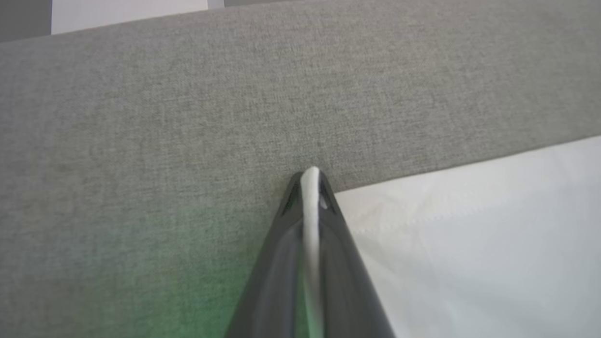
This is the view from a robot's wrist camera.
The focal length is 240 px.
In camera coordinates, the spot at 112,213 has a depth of 4 in.
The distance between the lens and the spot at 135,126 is 4 in.
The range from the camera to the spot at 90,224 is 3 in.
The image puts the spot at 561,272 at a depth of 4 in.
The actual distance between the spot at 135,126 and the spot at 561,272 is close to 8 in.
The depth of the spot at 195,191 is 4 in.
